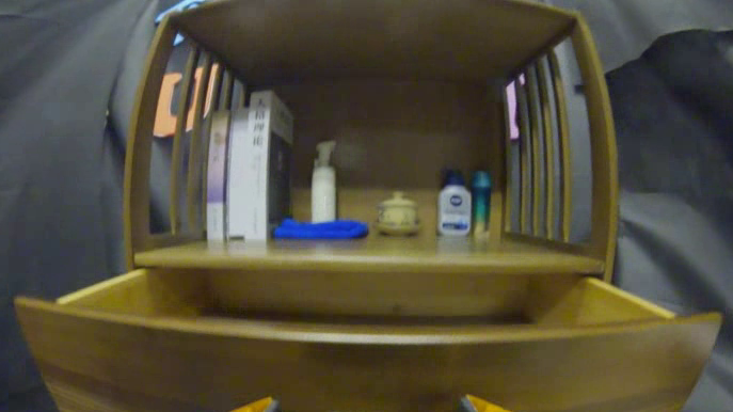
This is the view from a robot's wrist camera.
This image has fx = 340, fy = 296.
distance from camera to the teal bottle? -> About 65 cm.
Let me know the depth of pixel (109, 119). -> About 86 cm.
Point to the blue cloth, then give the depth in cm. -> (320, 228), 54 cm
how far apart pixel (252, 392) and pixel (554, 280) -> About 36 cm.
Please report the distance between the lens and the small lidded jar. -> About 60 cm.
